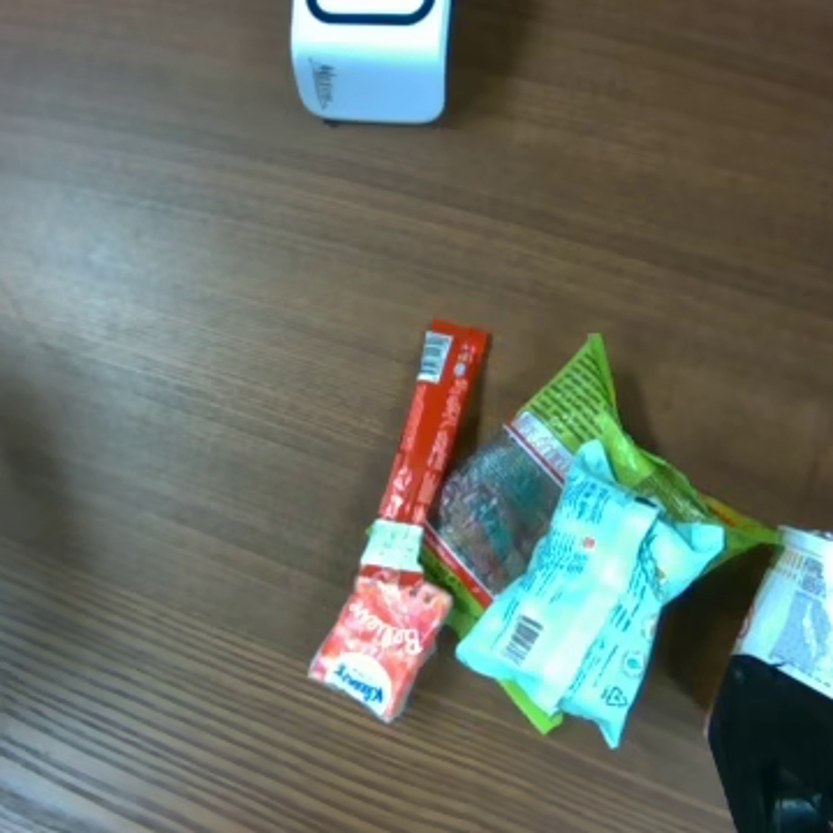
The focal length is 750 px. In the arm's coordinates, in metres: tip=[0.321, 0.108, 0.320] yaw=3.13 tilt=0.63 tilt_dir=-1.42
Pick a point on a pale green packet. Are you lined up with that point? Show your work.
Pale green packet: at (500, 494)
Going straight down, the gripper lands at: (421, 590)
Gap right in the image ≈ 0.042 m
Gap up in the image ≈ 0.049 m
Image right, in the arm's axes = (cos(yaw), sin(yaw)) = (cos(3.13), sin(3.13)) = (-1.000, 0.012)
Image up, in the arm's axes = (-sin(yaw), cos(yaw)) = (-0.012, -1.000)
Move = gap right · image right + gap up · image up = 0.042 · (-1.000, 0.012) + 0.049 · (-0.012, -1.000) = (-0.043, -0.048) m
Target = tip + move = (0.321, 0.108) + (-0.043, -0.048) = (0.278, 0.060) m
Length of the move = √((-0.043)² + (-0.048)²) = 0.064 m
Lined up (within 0.02 m)? 0.064 ≥ 0.02, so no
